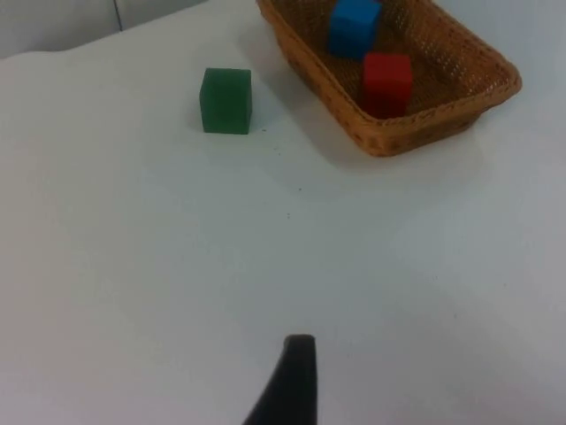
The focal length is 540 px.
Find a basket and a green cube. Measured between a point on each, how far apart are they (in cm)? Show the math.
Basket: pixel (424, 133), depth ≈ 55.6 cm
Green cube: pixel (225, 99), depth ≈ 55.8 cm
Difference in the image plane ≈ 20.6 cm
Depth difference = 55.8 − 55.6 = 0.2 cm
Straight-line distance = √(difference in the image plane² + depth difference²) = √(20.6² + 0.2²) = 20.6 cm
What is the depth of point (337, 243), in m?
0.500
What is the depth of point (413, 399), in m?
0.405
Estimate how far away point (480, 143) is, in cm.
59.1
